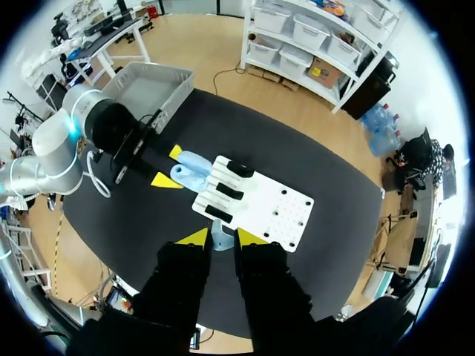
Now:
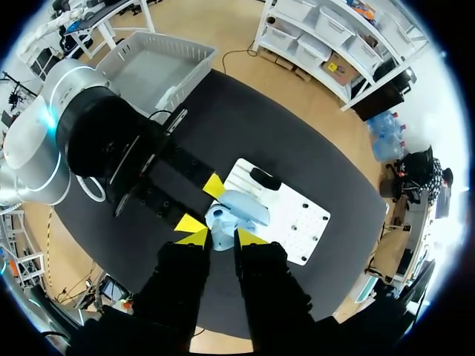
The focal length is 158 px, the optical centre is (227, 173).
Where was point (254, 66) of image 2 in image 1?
[243, 83]
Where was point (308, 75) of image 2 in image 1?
[295, 84]
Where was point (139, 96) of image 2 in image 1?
[137, 115]
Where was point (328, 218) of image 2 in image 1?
[311, 203]
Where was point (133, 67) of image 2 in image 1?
[131, 92]
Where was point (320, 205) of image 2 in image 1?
[301, 191]
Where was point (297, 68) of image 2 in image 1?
[283, 79]
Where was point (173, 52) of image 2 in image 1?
[162, 77]
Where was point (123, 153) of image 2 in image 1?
[123, 139]
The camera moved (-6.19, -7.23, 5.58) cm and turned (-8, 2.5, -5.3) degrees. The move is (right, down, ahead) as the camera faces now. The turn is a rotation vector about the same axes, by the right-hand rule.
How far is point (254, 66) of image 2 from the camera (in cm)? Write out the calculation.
Same point in image 1: (243, 83)
Lens distortion: too large to triangulate
Estimated depth ≈ 124.5 cm
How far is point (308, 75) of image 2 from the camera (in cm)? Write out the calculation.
Same point in image 1: (295, 84)
Lens distortion: too large to triangulate
Estimated depth ≈ 122.2 cm
